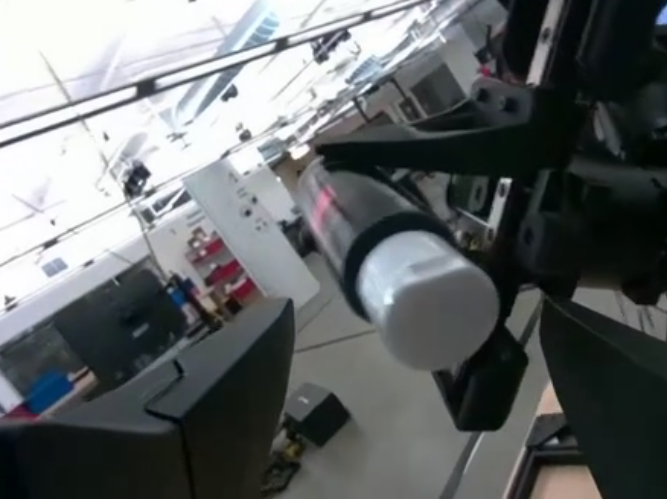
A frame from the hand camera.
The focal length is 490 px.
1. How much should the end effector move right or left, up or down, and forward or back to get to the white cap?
Right by 0.1 centimetres; up by 1.0 centimetres; back by 1.0 centimetres.
